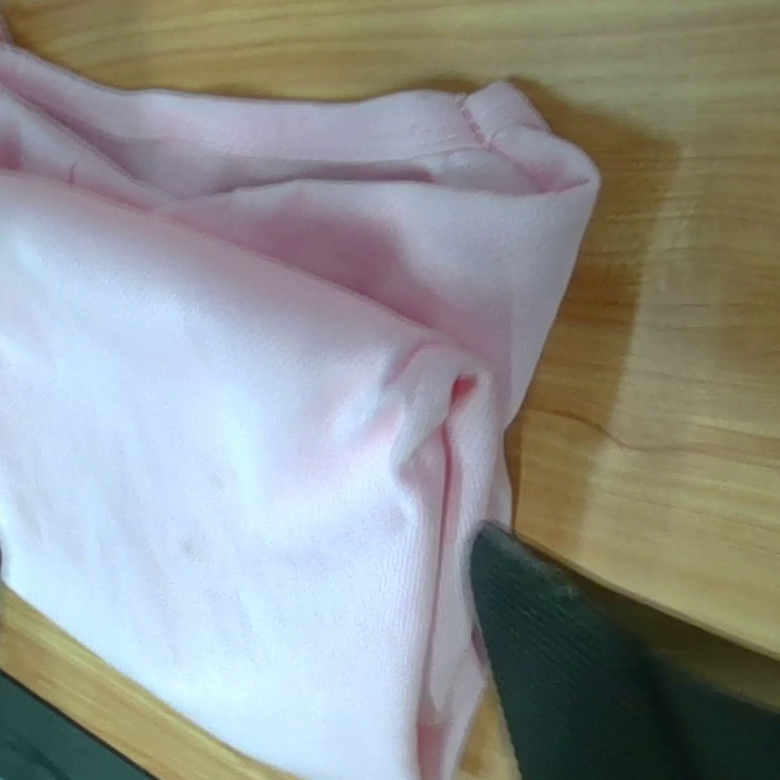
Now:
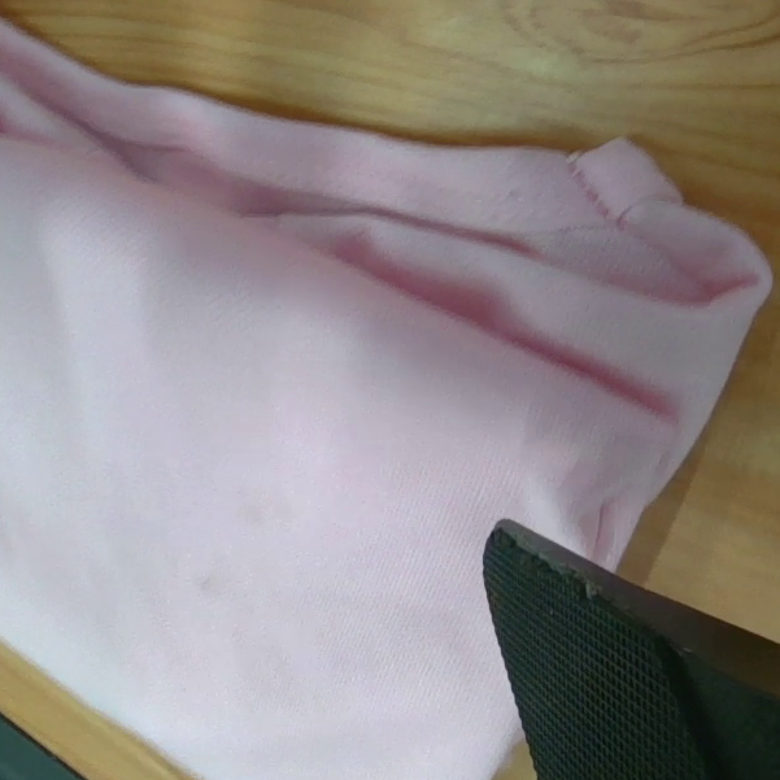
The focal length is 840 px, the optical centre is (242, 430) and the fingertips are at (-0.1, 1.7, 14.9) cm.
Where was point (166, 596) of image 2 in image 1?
[158, 561]
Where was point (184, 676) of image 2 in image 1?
[173, 634]
